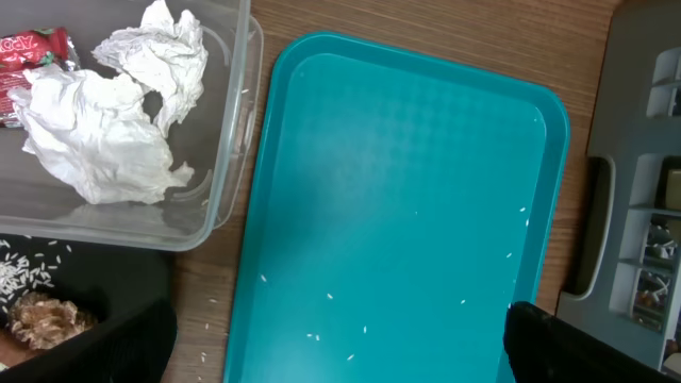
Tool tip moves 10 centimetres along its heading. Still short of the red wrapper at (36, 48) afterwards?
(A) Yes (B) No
A
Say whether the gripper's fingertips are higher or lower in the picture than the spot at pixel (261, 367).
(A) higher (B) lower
A
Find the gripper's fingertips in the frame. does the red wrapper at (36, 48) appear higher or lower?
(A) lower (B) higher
B
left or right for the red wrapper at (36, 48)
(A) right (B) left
B
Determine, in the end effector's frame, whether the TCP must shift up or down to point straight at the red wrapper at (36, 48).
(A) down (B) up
B
